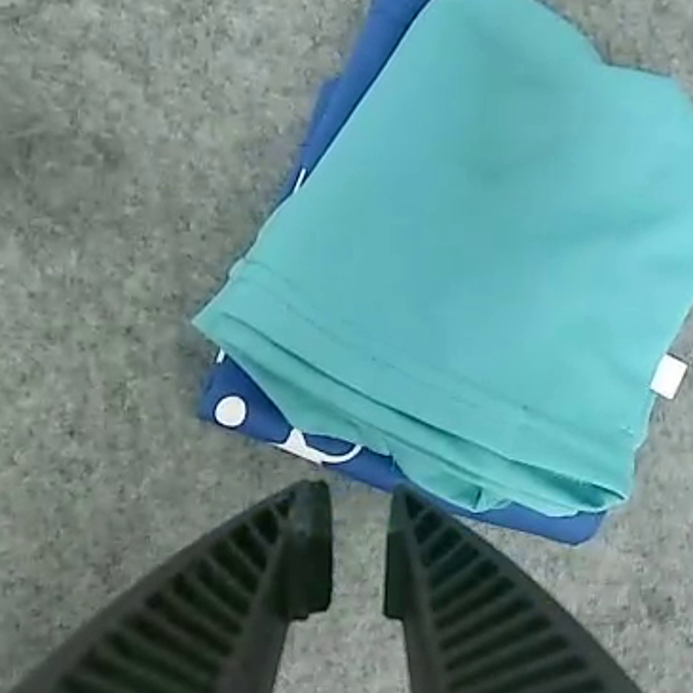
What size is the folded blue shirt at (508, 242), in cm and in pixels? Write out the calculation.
Real size ≈ 15.2 cm
Edge pixels: (384, 452), (613, 67)
Size in the image = √((613 − 384)² + (452 − 67)²) = 448 px
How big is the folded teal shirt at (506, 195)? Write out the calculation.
Real size ≈ 17.0 cm
Edge pixels: (375, 487), (579, 33)
Size in the image = √((579 − 375)² + (487 − 33)²) = 498 px
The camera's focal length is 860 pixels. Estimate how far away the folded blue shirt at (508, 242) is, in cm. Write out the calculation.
Distance from the camera = focal length × real size / size in the image = 860 × 15.2 / 448 = 29.2 cm
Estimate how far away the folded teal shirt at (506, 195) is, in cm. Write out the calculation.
Distance from the camera = focal length × real size / size in the image = 860 × 17.0 / 498 = 29.4 cm
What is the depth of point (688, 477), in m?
0.351
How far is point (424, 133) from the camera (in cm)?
28.2
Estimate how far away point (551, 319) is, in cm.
28.4
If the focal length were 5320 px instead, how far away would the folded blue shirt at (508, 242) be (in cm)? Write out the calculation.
Distance from the camera = focal length × real size / size in the image = 5320 × 15.2 / 448 = 180.5 cm
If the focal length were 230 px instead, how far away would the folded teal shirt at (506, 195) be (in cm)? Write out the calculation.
Distance from the camera = focal length × real size / size in the image = 230 × 17.0 / 498 = 7.9 cm
